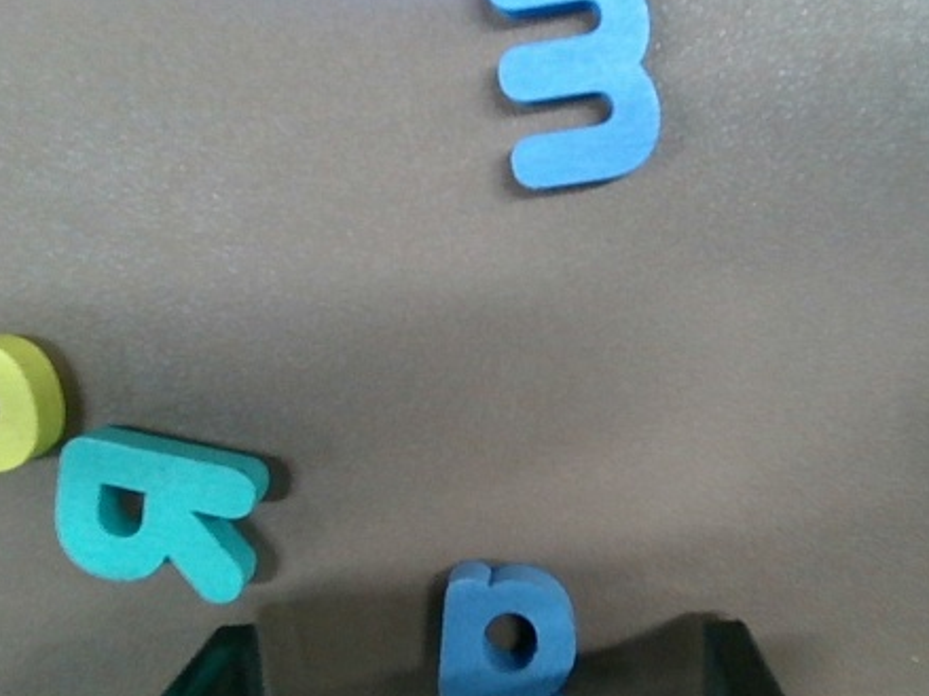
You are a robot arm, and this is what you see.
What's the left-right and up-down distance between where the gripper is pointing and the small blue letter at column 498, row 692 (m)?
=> Right by 0.004 m, down by 0.002 m.
